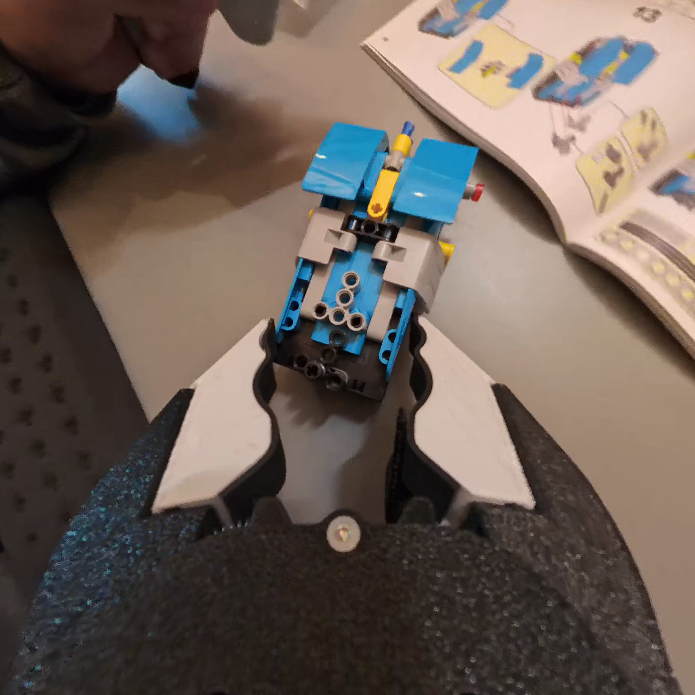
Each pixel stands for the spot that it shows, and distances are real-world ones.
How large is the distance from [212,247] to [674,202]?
0.25m

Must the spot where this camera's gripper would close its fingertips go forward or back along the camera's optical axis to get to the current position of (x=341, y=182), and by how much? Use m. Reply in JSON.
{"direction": "back", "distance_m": 0.033}

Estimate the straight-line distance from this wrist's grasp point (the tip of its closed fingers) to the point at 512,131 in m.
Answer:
0.13

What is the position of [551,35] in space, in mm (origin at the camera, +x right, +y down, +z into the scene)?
(113, -173, 161)

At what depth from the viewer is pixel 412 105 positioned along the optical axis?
183 mm

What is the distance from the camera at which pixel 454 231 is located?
167mm

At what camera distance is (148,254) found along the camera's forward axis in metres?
0.20

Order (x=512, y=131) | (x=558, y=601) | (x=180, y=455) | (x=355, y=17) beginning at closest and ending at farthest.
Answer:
1. (x=558, y=601)
2. (x=180, y=455)
3. (x=512, y=131)
4. (x=355, y=17)

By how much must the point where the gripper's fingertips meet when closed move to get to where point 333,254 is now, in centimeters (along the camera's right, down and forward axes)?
(-0.6, -2.6, -2.2)

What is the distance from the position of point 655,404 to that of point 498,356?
7.2 cm

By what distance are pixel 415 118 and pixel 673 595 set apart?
0.28m

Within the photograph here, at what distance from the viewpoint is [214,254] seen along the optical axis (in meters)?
0.19

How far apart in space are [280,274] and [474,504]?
158mm

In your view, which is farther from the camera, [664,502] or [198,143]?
[198,143]

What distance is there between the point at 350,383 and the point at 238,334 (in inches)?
3.46

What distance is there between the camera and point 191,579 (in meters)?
0.05

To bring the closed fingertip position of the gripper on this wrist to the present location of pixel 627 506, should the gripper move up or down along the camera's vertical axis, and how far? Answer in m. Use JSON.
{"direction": "down", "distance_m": 0.089}

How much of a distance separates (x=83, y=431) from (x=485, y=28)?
332 mm

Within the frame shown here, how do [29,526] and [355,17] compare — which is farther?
[355,17]

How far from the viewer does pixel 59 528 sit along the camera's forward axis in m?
0.16

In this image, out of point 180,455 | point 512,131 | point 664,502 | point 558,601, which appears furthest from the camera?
point 512,131

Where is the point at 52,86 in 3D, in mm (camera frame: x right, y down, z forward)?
(-171, -151, 169)

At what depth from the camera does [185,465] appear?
67 millimetres

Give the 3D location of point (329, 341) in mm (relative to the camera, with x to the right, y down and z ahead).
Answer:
(-8, -3, 123)

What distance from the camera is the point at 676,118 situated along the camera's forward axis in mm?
142

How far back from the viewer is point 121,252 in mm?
201

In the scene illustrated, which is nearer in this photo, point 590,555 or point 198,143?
point 590,555
